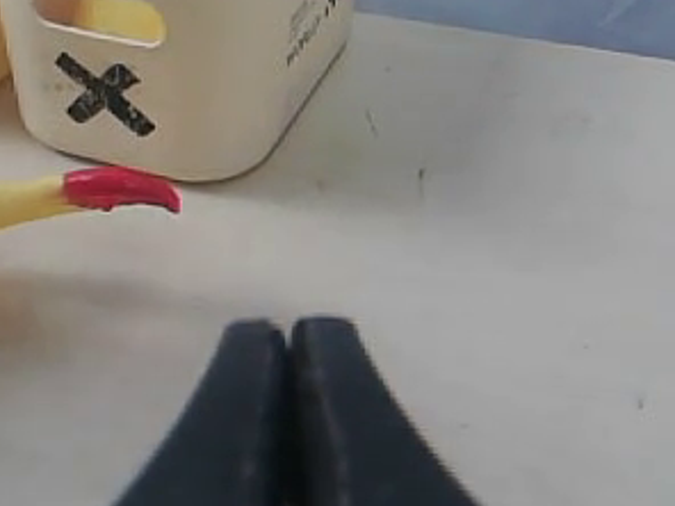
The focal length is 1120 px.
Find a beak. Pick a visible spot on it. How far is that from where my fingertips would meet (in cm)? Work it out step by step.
Where the fingertips would meet: at (283, 398), depth ≈ 12.0 cm
Beak: at (96, 188), depth ≈ 48.6 cm
Ahead = object depth - fingertip depth = 48.6 - 12.0 = 36.6 cm
Right of the fingertips ≈ -8.2 cm
Down from the fingertips ≈ 0.6 cm
Distance = √(ahead² + right² + down²) = √(36.6² + (-8.2)² + 0.6²) = 37.5 cm
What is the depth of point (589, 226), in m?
0.608
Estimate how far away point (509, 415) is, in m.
0.497
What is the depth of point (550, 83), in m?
0.734
